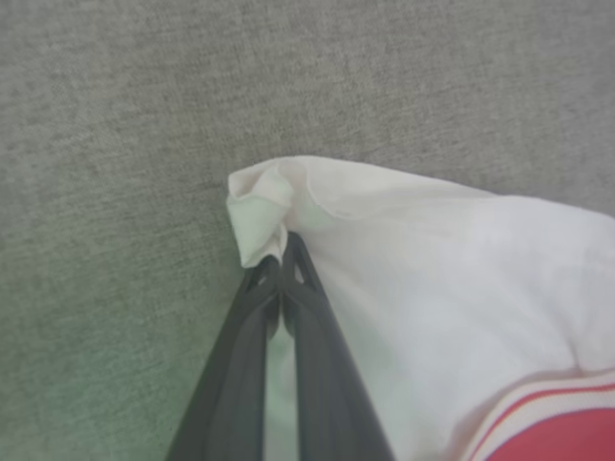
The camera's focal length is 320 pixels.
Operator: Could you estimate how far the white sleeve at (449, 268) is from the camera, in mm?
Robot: 107
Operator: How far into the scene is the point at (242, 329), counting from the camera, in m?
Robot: 0.070
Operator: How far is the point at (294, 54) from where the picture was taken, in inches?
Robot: 3.7
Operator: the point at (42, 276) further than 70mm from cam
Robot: Yep
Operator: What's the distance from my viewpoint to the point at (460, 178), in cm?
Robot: 11.2
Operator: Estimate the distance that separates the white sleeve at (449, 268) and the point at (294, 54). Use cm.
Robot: 8.4
